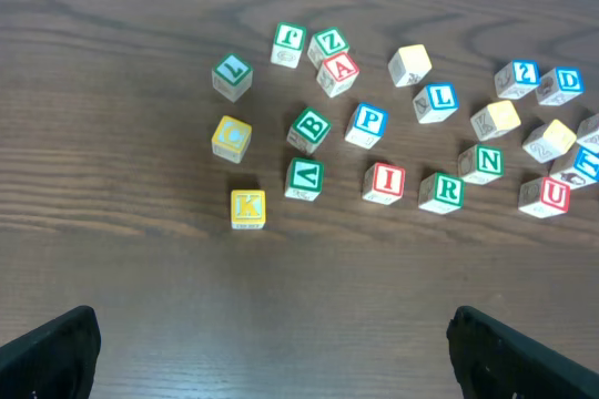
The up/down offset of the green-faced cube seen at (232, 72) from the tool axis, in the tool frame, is 2.9 centimeters up.
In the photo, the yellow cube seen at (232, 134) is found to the left of the gripper.
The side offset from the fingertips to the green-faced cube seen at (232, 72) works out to 3.8 centimeters to the left.
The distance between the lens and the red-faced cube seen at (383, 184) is 34.1 centimeters.
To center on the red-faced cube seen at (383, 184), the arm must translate right.
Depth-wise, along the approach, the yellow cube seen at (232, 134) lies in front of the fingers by 25.8 centimeters.
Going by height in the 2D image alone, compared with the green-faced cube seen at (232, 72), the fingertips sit lower.
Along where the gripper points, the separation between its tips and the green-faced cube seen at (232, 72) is 30.1 centimeters.
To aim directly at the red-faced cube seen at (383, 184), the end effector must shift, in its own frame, down.
